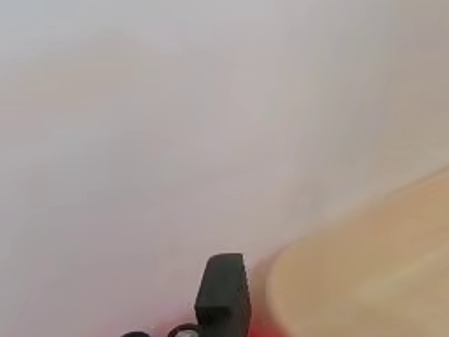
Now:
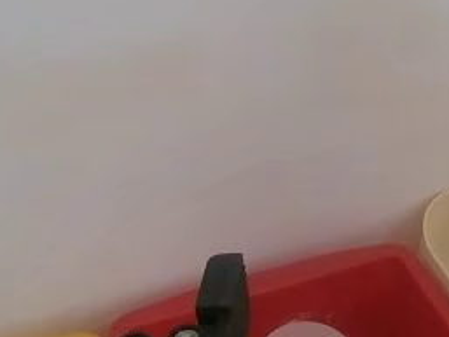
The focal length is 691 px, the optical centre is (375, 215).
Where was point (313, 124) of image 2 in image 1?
[123, 215]
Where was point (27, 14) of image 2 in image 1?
out of view
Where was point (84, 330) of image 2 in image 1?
out of view
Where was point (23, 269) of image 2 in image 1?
out of view
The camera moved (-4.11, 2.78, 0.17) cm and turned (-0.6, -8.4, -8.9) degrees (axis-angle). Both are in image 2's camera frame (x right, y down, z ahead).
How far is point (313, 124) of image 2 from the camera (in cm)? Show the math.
Match in image 1: (123, 215)
Lens distortion: small
With the camera's turn undone = (123, 215) rotated by (0.6, 8.4, 8.9) degrees = (236, 178)
Disparity in x = 236 - 313 = -77 px
Pixels from centre = 236 - 375 = -139 px
Depth = (focal length * move right - pixels from centre * move ahead) / disparity = (691 * (-4.11) - (-139) * 0.17) / (-77) = (-2840.01 - (-23.63)) / (-77) = -2816.38 / (-77) = 36.6 cm
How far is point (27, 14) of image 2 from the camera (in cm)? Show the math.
Match in image 1: out of view, so can't triangulate
Depth by eye: about 24.1 cm
